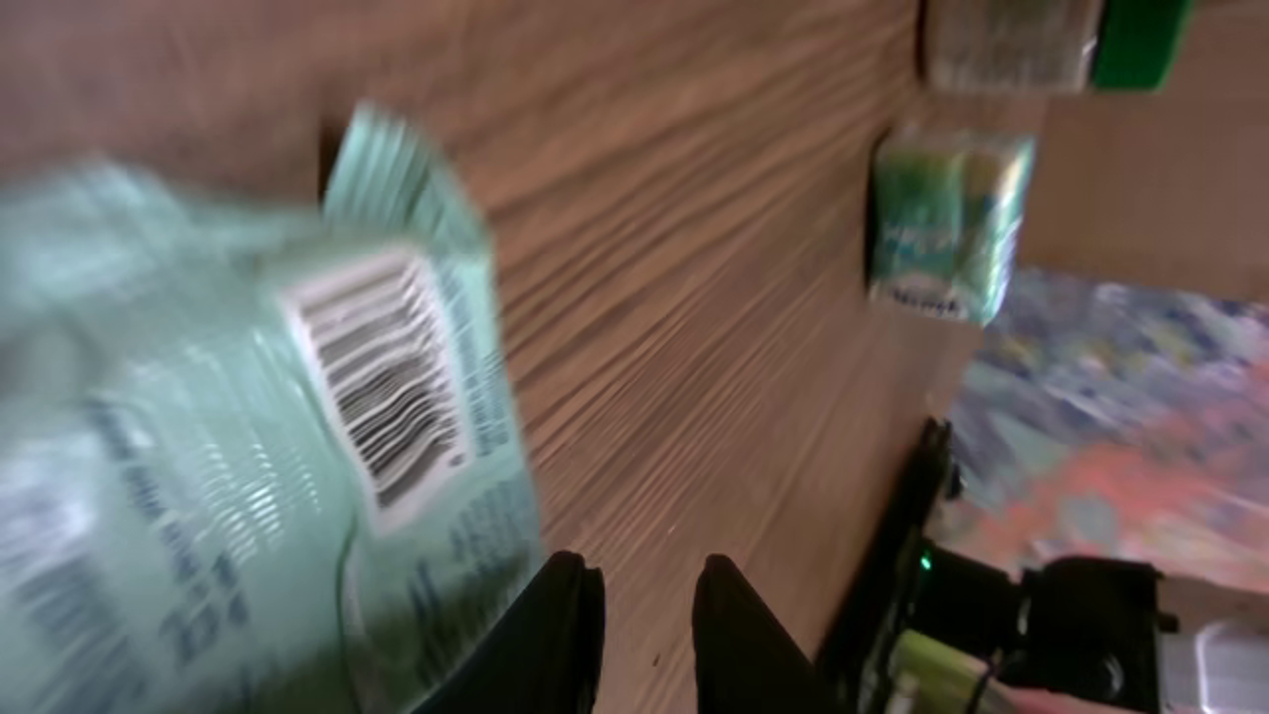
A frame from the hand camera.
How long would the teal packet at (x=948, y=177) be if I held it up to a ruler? 0.074 m
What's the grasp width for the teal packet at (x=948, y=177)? 0.050 m
